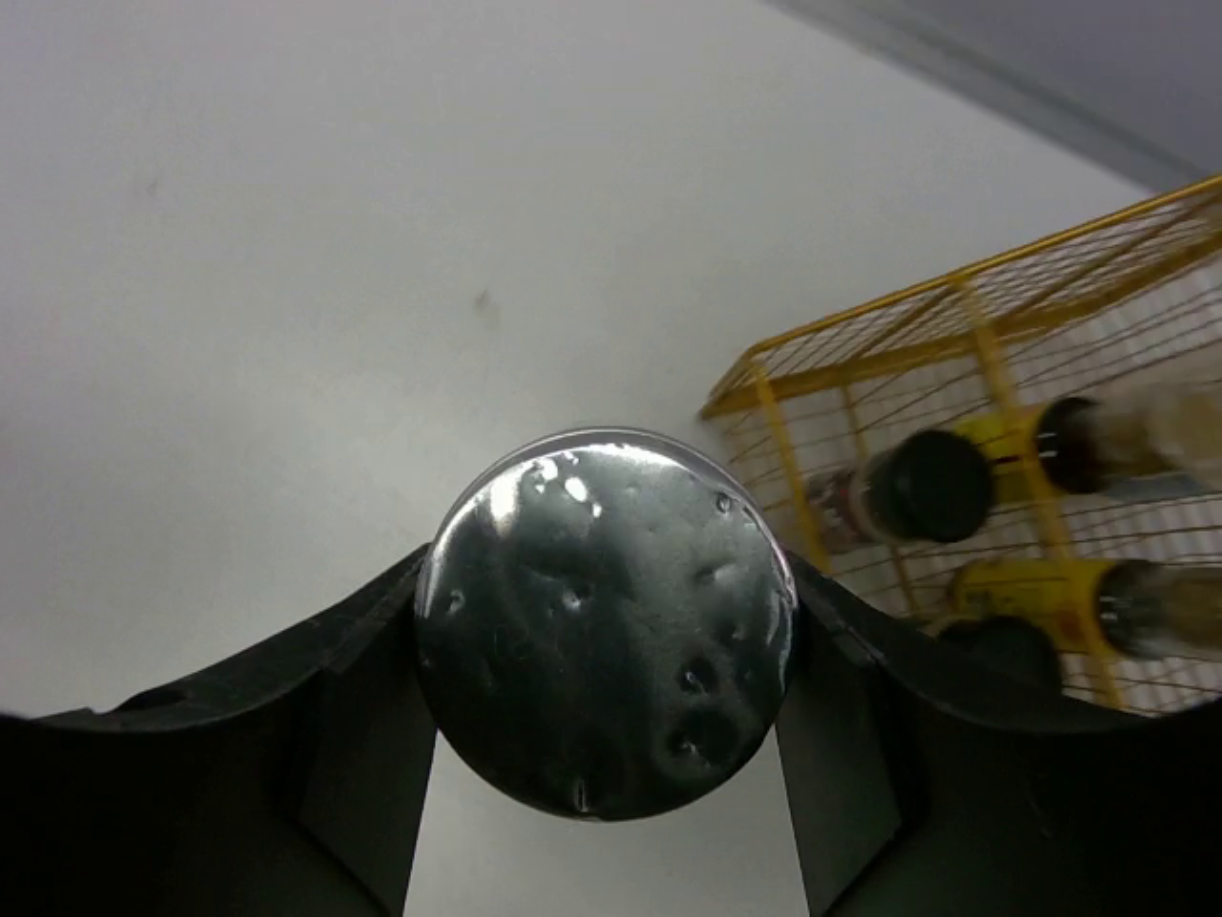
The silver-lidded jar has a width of 5.5 centimetres.
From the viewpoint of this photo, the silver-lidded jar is 10.8 centimetres away.
